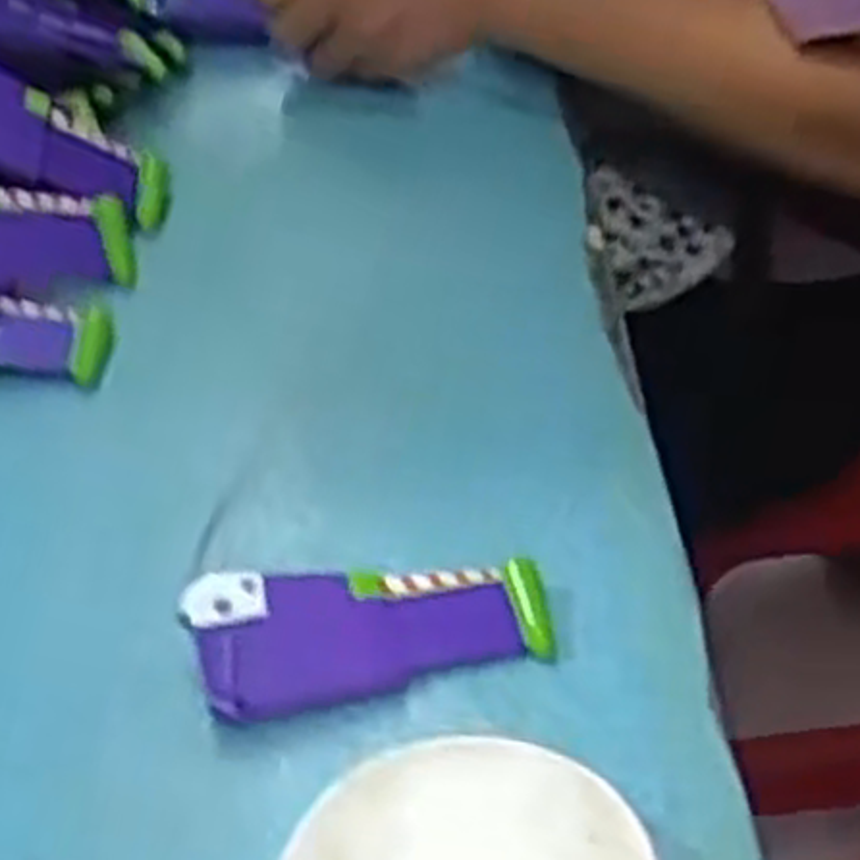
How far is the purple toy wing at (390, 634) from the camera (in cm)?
49.4
